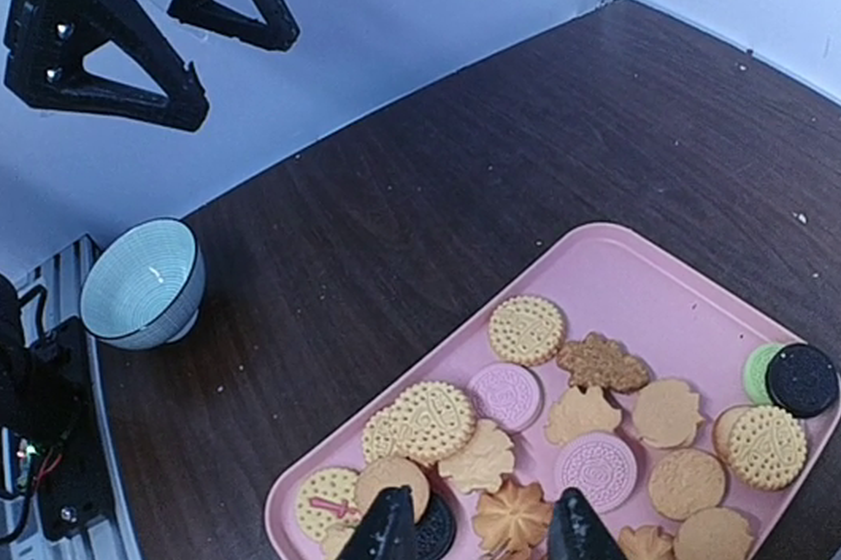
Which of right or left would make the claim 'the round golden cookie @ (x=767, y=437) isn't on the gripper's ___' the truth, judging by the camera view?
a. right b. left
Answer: b.
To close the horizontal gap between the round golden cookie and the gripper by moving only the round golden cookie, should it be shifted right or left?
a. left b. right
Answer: a.
